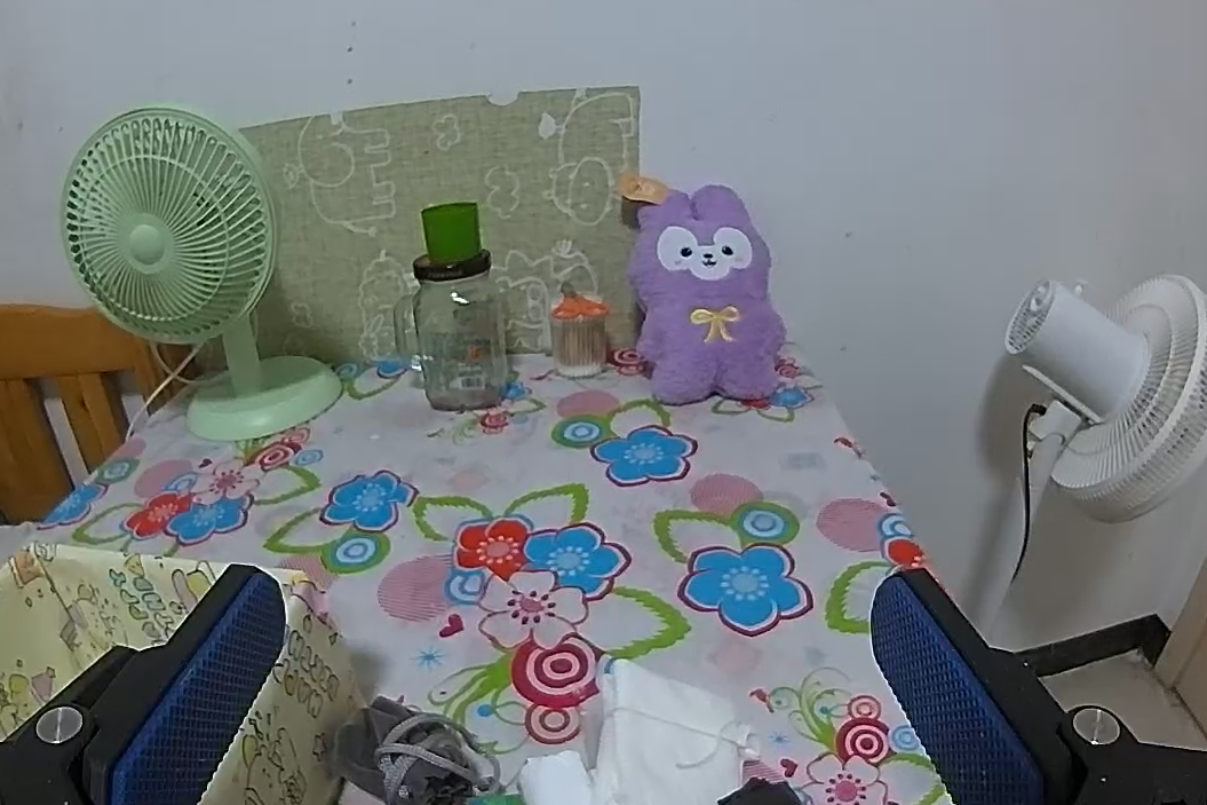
Would the purple plush rabbit make it through a 3 in-wide passage? Write 1 for yes and 0 for no. 0
Which is at a greater distance from the camera, the green desk fan near column 167, row 204 or the purple plush rabbit? Tell me briefly. The purple plush rabbit, it's more distant.
How much distance lies between the yellow cartoon-print fabric box near column 53, row 613 and the purple plush rabbit near column 713, row 333, point to point? Round it. Tell me briefly. About 22 in apart.
Where along the depth axis is the yellow cartoon-print fabric box, counting from the camera? Round it. Tell me briefly. Depth: 12 in.
